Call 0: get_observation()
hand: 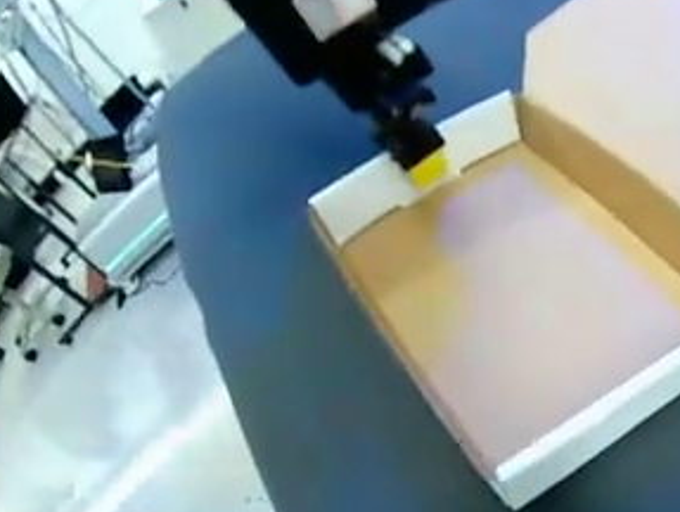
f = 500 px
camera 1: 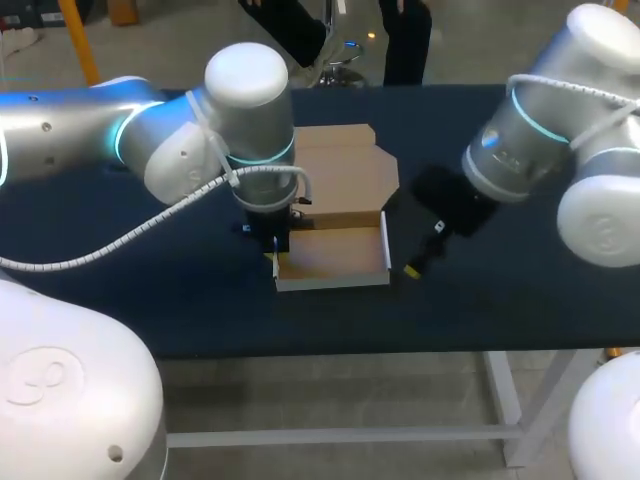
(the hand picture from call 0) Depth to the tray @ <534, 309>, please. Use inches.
9.2 inches
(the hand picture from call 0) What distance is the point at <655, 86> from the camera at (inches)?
8.7 inches
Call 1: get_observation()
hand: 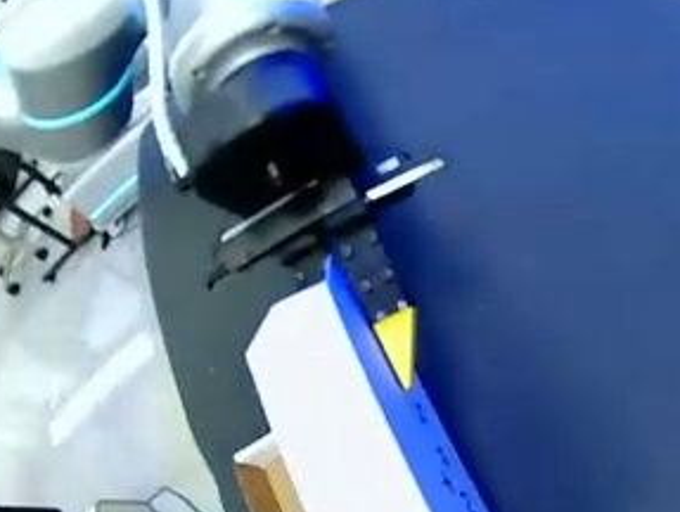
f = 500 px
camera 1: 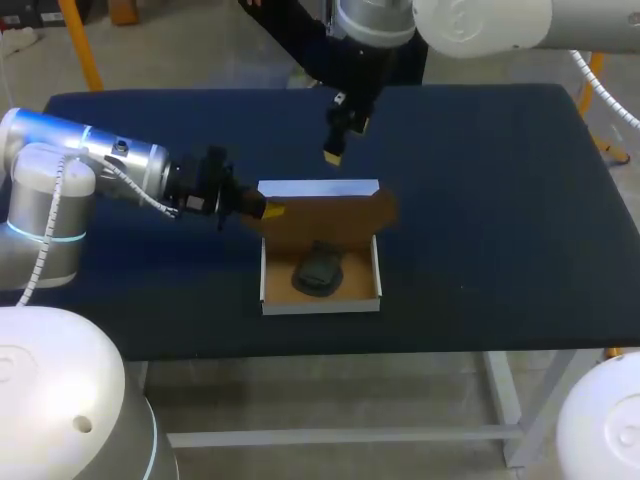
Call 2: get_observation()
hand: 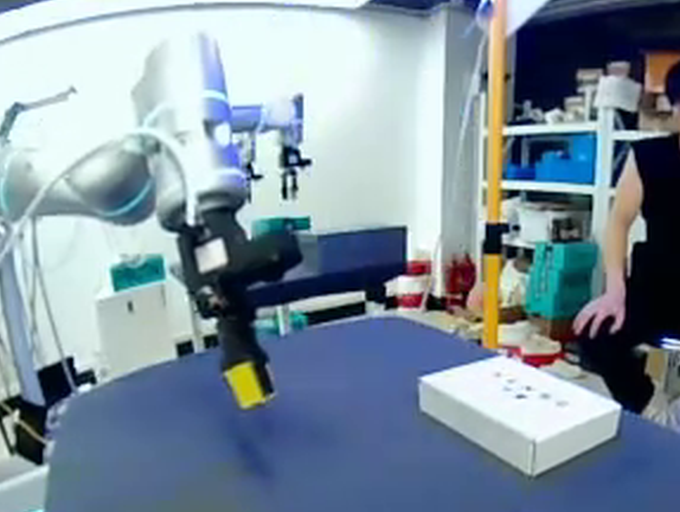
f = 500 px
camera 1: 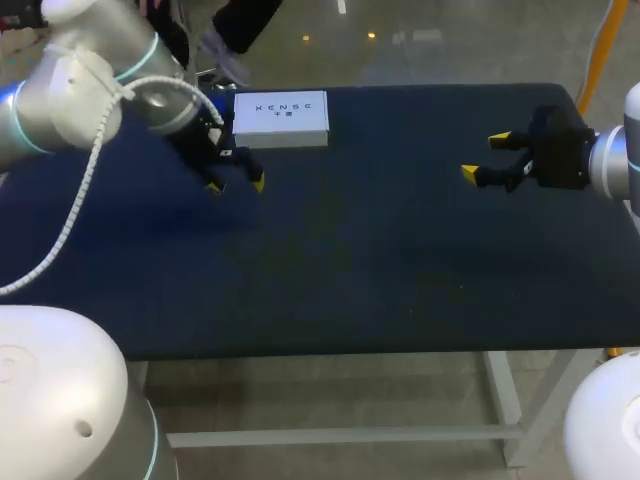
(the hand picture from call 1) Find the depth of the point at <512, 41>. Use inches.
19.3 inches
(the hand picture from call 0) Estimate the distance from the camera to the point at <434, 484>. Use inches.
8.0 inches
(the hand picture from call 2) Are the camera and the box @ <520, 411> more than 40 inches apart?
No
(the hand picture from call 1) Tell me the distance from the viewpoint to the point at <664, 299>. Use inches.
12.4 inches
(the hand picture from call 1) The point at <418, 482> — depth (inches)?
6.4 inches
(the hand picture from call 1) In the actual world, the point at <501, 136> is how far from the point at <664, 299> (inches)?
8.1 inches
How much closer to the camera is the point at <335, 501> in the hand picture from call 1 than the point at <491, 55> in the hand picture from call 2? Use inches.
36.6 inches
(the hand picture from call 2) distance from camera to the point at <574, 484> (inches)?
15.7 inches
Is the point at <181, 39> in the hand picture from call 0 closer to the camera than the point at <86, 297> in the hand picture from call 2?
Yes
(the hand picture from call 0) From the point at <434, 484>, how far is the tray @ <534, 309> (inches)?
3.9 inches
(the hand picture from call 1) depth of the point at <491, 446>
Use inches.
12.2 inches
